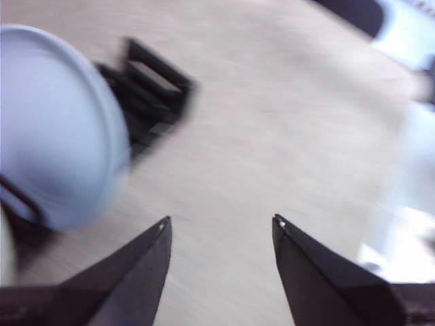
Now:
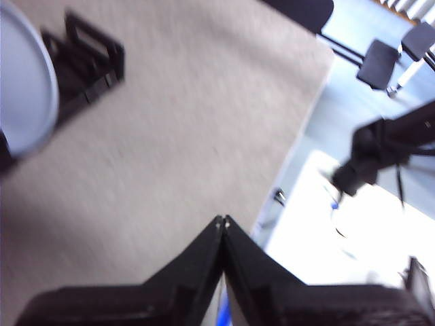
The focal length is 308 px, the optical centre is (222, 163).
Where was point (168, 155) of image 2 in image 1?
[239, 218]
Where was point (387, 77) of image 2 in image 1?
out of view
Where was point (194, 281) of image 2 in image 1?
on the gripper
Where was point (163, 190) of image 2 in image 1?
[235, 269]
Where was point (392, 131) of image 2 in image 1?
out of view
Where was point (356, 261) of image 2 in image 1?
out of view
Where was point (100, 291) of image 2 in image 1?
on the gripper
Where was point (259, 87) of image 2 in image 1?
[337, 121]
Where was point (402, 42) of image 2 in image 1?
out of view
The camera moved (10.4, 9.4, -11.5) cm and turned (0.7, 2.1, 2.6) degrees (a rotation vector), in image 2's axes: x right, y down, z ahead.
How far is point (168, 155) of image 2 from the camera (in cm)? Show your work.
In image 1: (239, 218)
Lens distortion: small
Without the rotation = (239, 218) rotated by (-0.7, -2.1, -2.6) degrees = (230, 221)
Parallax in y = 221 - 155 = 66 px
Pixels from centre = 221 - 163 = 58 px
Depth = (focal length × move down - pixels from centre × move ahead) / parallax = (308 × 9.4 - 58 × (-11.5)) / 66 = (2895.2 - (-667)) / 66 = 3562.2 / 66 = 54.0 cm
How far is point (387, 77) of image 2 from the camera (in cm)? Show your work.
In image 1: out of view, so can't triangulate
Depth ≈ 151.2 cm
